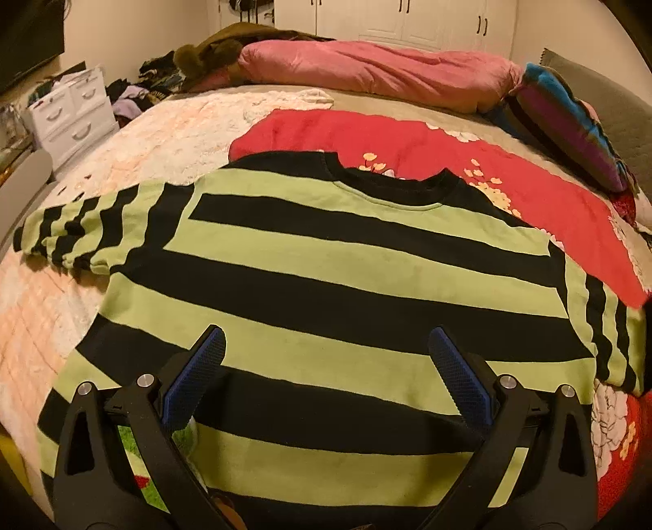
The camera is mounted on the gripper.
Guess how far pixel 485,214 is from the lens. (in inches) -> 9.4 in
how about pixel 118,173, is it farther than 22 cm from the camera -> yes
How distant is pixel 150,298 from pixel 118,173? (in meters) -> 0.342 m
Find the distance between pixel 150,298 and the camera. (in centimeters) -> 15.9 cm
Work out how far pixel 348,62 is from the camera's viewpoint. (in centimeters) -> 56.3 cm
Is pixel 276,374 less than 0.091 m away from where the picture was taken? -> no
